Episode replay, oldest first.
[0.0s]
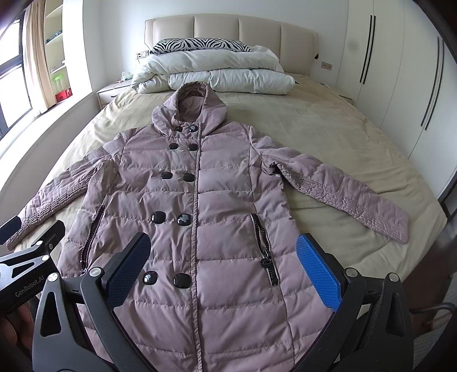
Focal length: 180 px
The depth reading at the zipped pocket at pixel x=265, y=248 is 291 mm.
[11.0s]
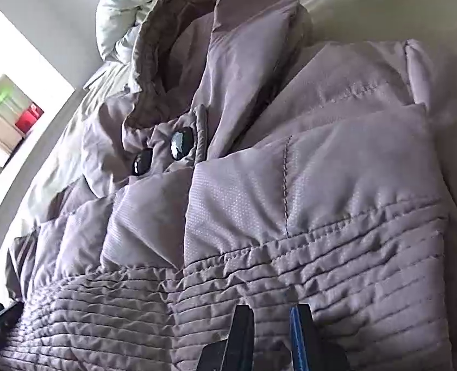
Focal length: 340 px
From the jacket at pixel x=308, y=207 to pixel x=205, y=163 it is 78 mm.
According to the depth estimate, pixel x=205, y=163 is 200 mm from the camera.
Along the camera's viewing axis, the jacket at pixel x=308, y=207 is 142 mm out.
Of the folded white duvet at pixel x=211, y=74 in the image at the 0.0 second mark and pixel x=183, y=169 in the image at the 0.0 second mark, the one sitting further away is the folded white duvet at pixel x=211, y=74 in the image at the 0.0 second mark.
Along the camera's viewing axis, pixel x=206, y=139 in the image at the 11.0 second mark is 252 mm out.
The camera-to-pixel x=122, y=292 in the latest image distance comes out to 186 mm.
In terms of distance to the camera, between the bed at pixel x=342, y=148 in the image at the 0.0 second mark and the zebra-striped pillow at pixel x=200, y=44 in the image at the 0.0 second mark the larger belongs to the zebra-striped pillow.
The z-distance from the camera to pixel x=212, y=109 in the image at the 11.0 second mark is 259 mm.
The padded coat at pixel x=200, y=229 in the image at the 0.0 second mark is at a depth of 302 mm.
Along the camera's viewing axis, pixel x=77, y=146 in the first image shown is 503 mm out.
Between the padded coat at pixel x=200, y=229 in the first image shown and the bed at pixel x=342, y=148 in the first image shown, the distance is 582 mm.
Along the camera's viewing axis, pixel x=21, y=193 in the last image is 1259 mm out.
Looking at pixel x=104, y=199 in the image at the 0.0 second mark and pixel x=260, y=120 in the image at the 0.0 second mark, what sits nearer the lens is pixel x=104, y=199 in the image at the 0.0 second mark.
